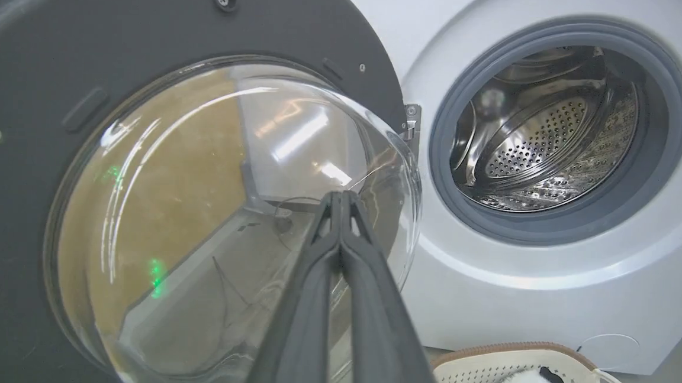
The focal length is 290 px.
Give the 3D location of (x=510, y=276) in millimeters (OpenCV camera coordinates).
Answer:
(297, 151, 501)

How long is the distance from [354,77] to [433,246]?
0.344m

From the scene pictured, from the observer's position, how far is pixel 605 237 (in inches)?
17.04

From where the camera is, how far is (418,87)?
396 millimetres

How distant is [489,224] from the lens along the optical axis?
0.469 m

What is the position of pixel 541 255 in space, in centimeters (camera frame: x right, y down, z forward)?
(33.6, 10.7, 47.3)

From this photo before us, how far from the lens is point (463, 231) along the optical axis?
1.594 ft

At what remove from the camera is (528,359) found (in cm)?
48.6

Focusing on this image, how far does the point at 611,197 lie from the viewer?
420 mm

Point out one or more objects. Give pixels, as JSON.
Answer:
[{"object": "door", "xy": [148, 36]}]

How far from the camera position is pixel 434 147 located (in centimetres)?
42.6

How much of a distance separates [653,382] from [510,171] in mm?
528

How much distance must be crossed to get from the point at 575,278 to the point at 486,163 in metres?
0.375

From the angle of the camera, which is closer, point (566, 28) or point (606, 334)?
point (566, 28)

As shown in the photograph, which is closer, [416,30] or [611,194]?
[416,30]

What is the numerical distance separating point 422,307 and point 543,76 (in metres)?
0.587

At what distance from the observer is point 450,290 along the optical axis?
1.731 feet

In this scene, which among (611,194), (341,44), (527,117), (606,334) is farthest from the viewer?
(527,117)
